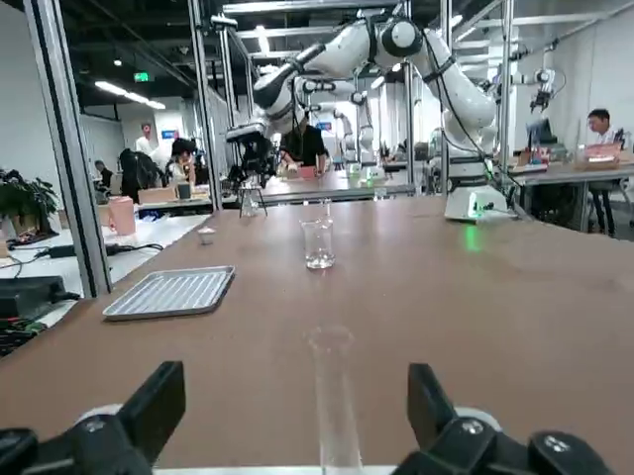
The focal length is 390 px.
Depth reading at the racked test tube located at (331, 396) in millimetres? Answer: 408 mm.
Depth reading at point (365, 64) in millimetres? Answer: 1019 mm.
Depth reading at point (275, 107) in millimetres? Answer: 1050 mm.
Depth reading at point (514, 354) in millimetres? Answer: 460 mm.
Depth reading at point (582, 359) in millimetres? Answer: 441 mm.
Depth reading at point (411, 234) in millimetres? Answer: 1129 mm.
